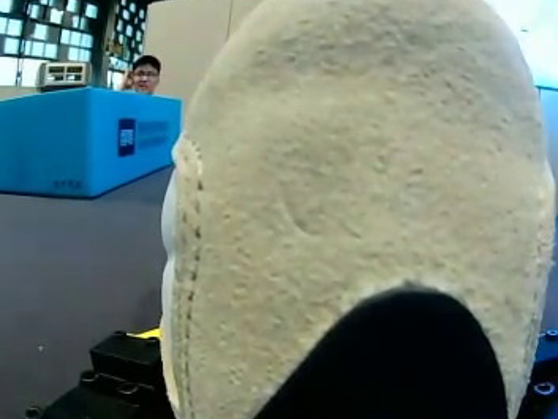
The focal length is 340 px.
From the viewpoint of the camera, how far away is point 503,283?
3.9 cm

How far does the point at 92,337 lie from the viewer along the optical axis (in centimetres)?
14.0

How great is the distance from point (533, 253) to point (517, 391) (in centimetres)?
2.5

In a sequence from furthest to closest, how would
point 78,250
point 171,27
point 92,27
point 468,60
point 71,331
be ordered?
point 92,27
point 171,27
point 78,250
point 71,331
point 468,60

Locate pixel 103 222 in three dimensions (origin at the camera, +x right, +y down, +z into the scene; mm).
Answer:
(-181, 15, 310)

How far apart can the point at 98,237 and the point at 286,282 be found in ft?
0.92

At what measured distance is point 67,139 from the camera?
1.208ft

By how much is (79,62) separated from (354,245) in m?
4.04

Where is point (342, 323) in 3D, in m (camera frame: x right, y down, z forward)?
(0.008, 0.015, 0.041)

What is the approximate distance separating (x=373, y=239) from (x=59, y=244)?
290mm

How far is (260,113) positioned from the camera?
0.04 meters

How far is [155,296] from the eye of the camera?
0.19 m

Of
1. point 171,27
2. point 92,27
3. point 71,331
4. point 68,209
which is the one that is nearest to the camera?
point 71,331

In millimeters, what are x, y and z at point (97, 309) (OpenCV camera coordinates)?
(-106, 57, 165)

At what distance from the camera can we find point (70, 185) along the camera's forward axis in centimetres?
38.5

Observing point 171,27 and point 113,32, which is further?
point 113,32

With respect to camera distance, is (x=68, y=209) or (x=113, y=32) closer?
(x=68, y=209)

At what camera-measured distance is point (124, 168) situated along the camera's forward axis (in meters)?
0.47

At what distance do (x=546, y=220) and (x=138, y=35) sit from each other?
660.3 cm

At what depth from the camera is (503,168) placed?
0.04 meters

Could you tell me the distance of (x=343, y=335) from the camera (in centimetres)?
4.1

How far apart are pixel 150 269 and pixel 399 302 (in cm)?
21.2

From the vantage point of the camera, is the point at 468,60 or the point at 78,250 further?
the point at 78,250
